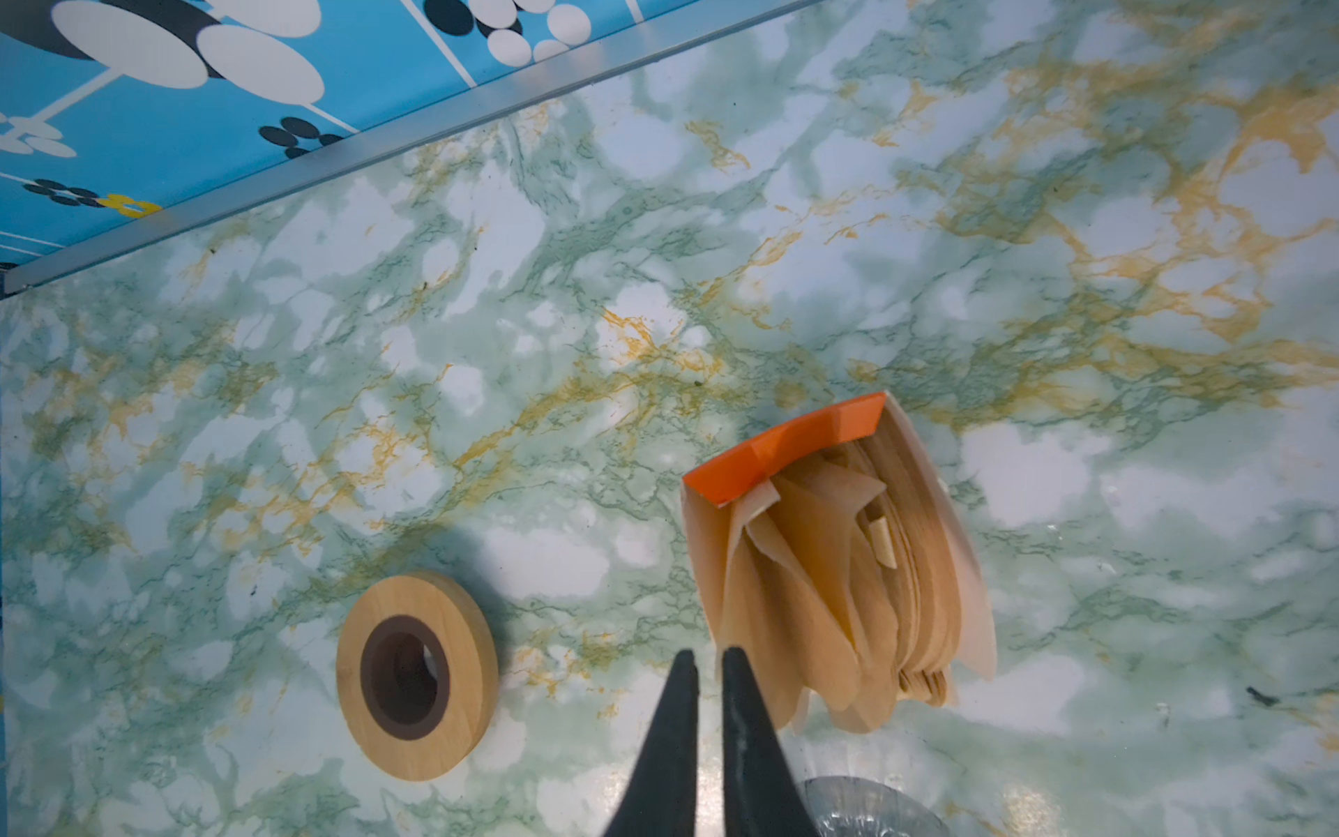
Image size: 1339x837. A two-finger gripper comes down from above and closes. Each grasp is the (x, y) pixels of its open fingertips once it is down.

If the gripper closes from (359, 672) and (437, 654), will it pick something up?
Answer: Yes

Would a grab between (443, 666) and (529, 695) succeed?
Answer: Yes

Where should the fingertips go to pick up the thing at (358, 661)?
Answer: [[428, 661], [547, 691]]

